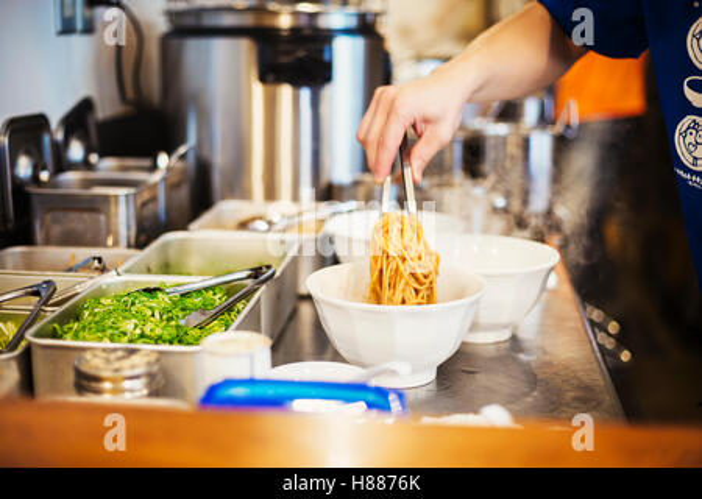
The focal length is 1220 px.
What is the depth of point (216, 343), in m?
1.113
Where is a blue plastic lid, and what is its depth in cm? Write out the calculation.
Pixel: (300, 393)
Edge pixels: (206, 392), (403, 396)
Span in pixels = √((403 − 206)² + (396 − 392)²) = 197 px
Real span ≈ 17.1 cm
Distance from the camera = focal length × real span / span in pixels = 1220 × 17.1 / 197 = 105.9 cm
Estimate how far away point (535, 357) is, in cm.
140.4
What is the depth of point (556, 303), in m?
1.609
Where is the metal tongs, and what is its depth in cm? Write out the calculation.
Pixel: (209, 281)
Edge pixels: (133, 292), (272, 267)
Span in pixels = √((272 − 133)² + (292 − 267)²) = 141 px
Real span ≈ 16.3 cm
Distance from the camera = focal length × real span / span in pixels = 1220 × 16.3 / 141 = 141.0 cm
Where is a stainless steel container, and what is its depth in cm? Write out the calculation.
Pixel: (67, 351)
Edge pixels: (33, 351), (258, 326)
Span in pixels = √((258 − 33)² + (351 − 326)²) = 226 px
Real span ≈ 21.6 cm
Distance from the camera = focal length × real span / span in pixels = 1220 × 21.6 / 226 = 116.6 cm
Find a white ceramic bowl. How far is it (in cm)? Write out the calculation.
Pixel: (395, 322)
Edge pixels: (317, 311), (467, 329)
Span in pixels = √((467 − 317)² + (329 − 311)²) = 151 px
Real span ≈ 15.5 cm
Distance from the camera = focal length × real span / span in pixels = 1220 × 15.5 / 151 = 125.2 cm
